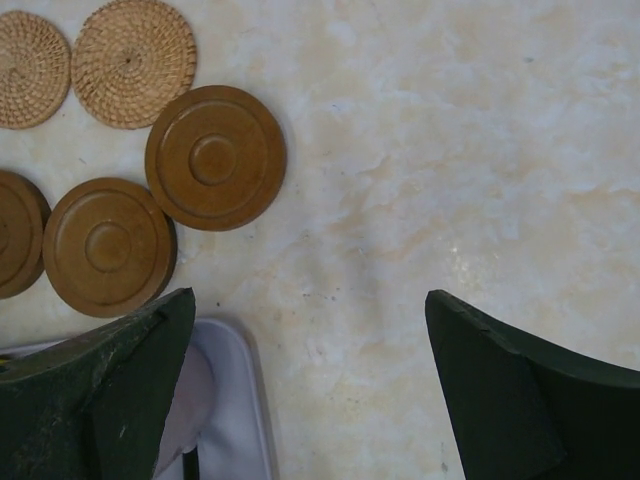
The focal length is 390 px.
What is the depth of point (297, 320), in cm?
28.9
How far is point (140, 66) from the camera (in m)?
0.307
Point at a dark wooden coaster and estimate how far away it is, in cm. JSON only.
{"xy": [25, 210], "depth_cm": 31.1}
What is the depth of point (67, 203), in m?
0.306
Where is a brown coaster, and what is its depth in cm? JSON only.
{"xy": [216, 152], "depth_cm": 29.5}
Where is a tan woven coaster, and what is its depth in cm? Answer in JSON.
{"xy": [134, 50], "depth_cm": 30.9}
